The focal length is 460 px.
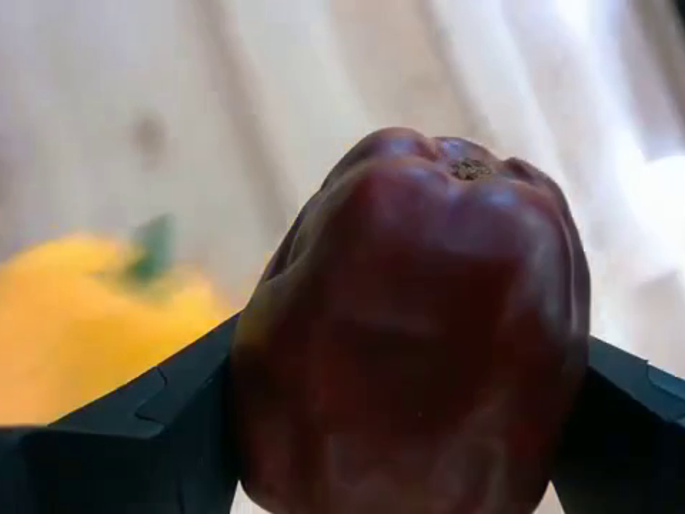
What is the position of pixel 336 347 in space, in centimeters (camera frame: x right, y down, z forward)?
(-0.1, 1.3, 6.6)

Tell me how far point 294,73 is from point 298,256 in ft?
0.540

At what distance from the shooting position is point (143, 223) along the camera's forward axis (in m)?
0.200

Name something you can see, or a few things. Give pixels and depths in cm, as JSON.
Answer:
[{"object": "dark maroon fruit", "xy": [414, 321], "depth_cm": 6.5}]

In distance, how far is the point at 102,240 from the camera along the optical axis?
0.196m

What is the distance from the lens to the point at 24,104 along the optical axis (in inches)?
7.82

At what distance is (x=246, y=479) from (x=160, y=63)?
190 millimetres

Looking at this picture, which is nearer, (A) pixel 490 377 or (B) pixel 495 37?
(A) pixel 490 377

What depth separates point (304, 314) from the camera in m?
0.068

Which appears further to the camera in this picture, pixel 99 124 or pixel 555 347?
pixel 99 124

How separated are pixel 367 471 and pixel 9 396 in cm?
18.2

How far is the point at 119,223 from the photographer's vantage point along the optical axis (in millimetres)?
199

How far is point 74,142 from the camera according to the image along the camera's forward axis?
200 mm

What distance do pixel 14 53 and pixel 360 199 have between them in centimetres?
21.0

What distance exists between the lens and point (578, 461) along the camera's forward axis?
78mm

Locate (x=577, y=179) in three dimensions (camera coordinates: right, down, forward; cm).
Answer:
(11.7, -3.9, 22.8)

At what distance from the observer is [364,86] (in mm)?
219

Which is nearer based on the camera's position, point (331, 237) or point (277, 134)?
point (331, 237)
